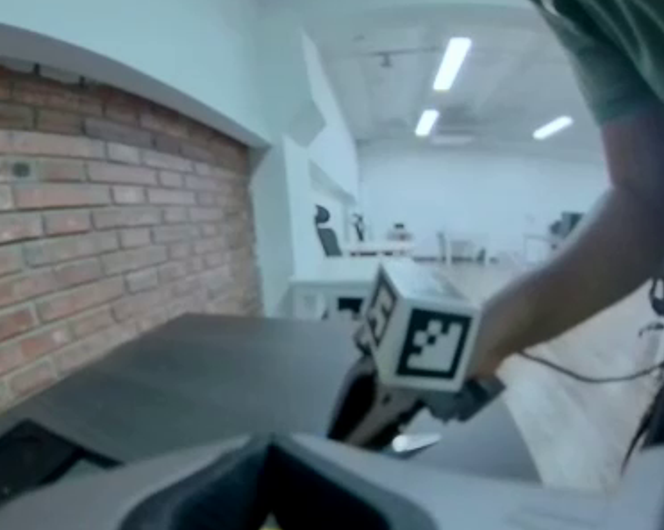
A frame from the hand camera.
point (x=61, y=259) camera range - 14.7 inches
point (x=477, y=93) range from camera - 158.6 inches
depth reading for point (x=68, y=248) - 15.4 inches
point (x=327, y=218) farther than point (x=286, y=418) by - 77.2 inches
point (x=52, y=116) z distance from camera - 13.5 inches
